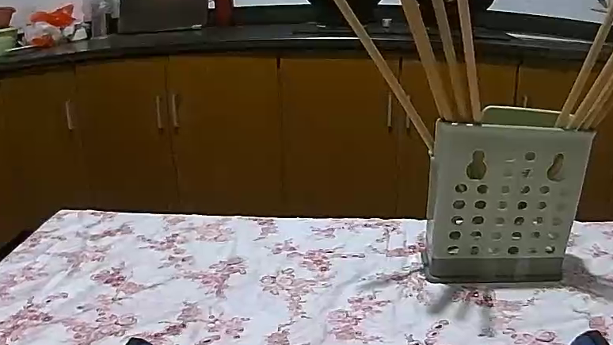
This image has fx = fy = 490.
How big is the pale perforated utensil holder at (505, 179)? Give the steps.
Real size ≈ 15.8 cm
Edge pixels: (503, 281), (515, 107)
Apparent size = √((515 − 503)² + (281 − 107)²) = 174 px
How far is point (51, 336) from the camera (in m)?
0.315
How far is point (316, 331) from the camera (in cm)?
35.7
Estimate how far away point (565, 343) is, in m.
0.341
